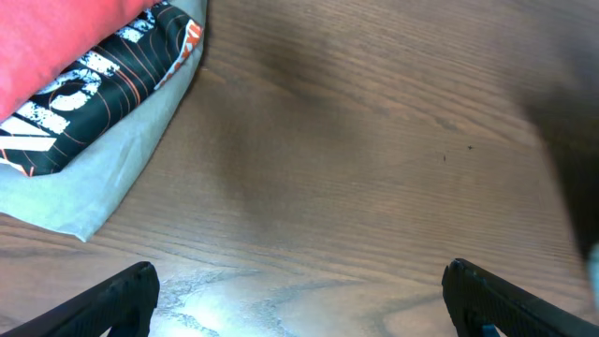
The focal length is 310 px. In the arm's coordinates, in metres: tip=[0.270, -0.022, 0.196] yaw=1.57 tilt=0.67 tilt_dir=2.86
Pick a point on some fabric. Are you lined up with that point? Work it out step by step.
Fabric: at (65, 201)
Going straight down, the gripper lands at: (253, 240)
Gap right in the image ≈ -0.153 m
Gap up in the image ≈ 0.031 m
Image right, in the arm's axes = (cos(yaw), sin(yaw)) = (cos(1.57), sin(1.57)) = (0.001, 1.000)
Image up, in the arm's axes = (-sin(yaw), cos(yaw)) = (-1.000, 0.001)
Move = gap right · image right + gap up · image up = -0.153 · (0.001, 1.000) + 0.031 · (-1.000, 0.001) = (-0.031, -0.153) m
New position = tip + move = (0.270, -0.022) + (-0.031, -0.153) = (0.239, -0.175) m
Length of the move = √((-0.031)² + (-0.153)²) = 0.156 m
Lined up (within 0.02 m)? 0.156 ≥ 0.02, so no
